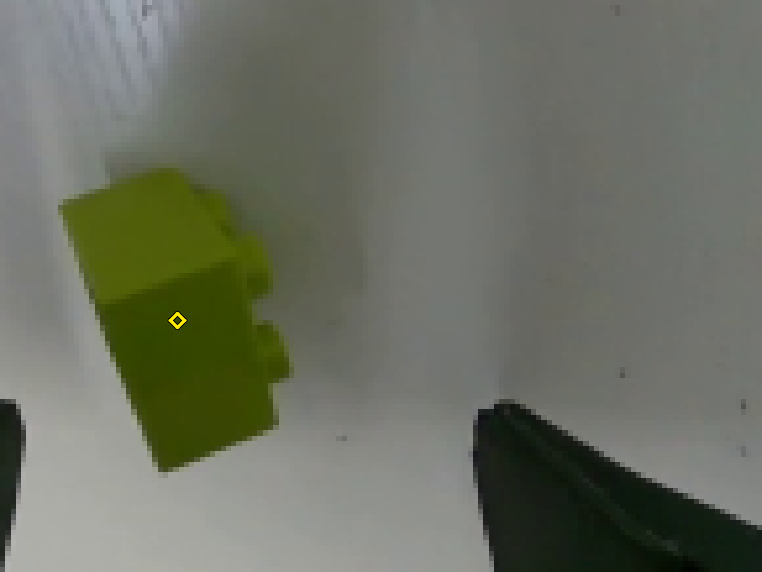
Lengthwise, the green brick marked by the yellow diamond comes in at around 4.4 centimetres.
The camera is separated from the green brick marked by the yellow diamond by 12.4 centimetres.
